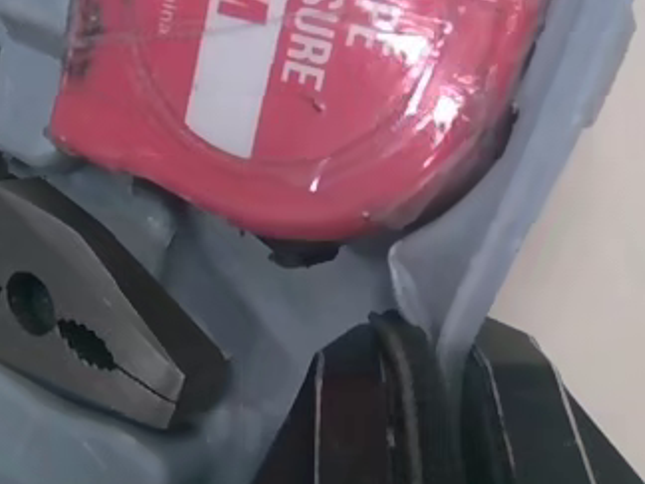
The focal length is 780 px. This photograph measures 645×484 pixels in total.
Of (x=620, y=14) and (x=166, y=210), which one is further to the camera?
(x=166, y=210)

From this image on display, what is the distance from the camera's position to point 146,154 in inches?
3.69

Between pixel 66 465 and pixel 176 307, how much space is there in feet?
0.10

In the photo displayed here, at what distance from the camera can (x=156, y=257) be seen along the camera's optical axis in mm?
112

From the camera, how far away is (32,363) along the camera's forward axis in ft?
0.36

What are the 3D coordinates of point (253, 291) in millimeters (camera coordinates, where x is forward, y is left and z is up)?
(110, 10, -7)

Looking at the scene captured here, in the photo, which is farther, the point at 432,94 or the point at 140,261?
the point at 140,261

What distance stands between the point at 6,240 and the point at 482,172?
0.06 meters

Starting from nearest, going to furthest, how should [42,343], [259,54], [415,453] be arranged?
[415,453] < [259,54] < [42,343]

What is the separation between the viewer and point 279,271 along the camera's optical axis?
0.353ft

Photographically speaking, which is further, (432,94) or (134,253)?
(134,253)

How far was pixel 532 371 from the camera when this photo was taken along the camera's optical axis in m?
0.08

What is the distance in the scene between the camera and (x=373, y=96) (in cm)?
8.3

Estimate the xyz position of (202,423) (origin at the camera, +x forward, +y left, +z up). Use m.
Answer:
(0.105, 0.016, -0.024)

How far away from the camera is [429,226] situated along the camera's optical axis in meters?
0.09

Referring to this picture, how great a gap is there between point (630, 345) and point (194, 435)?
0.207 feet

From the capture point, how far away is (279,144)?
8.6cm

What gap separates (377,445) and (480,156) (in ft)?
0.11

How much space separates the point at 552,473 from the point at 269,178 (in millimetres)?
43

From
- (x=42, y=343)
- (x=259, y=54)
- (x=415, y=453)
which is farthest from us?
(x=42, y=343)

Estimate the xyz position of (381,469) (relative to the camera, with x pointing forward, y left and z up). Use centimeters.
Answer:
(6.4, -0.5, -1.9)

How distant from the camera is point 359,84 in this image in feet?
0.27
